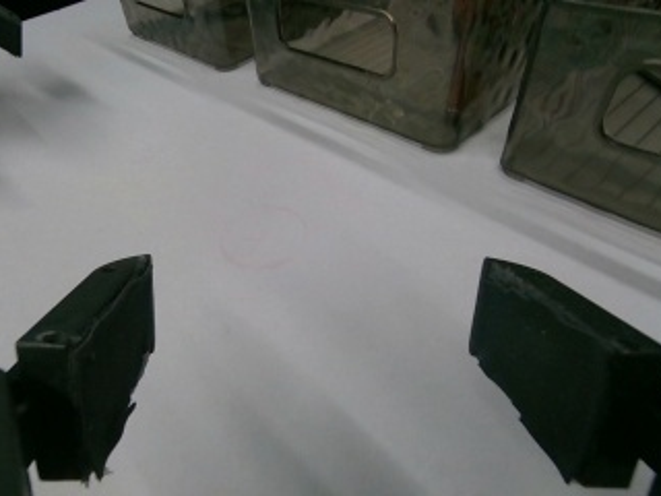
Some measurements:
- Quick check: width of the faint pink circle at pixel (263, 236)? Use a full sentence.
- Width-wise, the faint pink circle at pixel (263, 236) comes in at 4 cm.
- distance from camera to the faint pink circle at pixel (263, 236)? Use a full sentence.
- From the viewpoint of this photo, the faint pink circle at pixel (263, 236) is 20 cm away.
